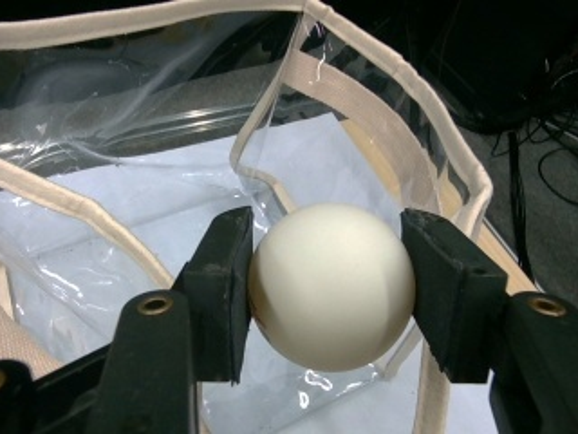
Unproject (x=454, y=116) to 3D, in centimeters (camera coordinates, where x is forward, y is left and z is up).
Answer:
(145.2, -61.8, 37.5)

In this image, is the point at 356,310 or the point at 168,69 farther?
the point at 168,69

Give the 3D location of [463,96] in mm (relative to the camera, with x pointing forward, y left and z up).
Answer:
(1455, -654, 451)

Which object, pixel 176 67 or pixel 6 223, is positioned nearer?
pixel 176 67

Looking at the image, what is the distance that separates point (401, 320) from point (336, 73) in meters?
0.216

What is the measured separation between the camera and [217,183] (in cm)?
38.3

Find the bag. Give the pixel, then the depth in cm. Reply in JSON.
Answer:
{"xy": [94, 181], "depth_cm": 36.4}

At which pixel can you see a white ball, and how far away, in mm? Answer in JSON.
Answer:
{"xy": [331, 286], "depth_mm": 84}

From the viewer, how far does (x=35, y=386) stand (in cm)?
6.1

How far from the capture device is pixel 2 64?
17.3 cm

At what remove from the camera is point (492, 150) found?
1414mm

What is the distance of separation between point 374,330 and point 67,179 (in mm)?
358

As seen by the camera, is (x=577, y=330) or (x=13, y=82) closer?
(x=577, y=330)

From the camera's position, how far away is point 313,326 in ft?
0.274

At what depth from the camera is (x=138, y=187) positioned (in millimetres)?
367

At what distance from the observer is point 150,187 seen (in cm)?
37.0

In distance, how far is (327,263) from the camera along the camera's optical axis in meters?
0.086

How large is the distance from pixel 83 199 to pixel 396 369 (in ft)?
0.826

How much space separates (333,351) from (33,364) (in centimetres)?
14.1
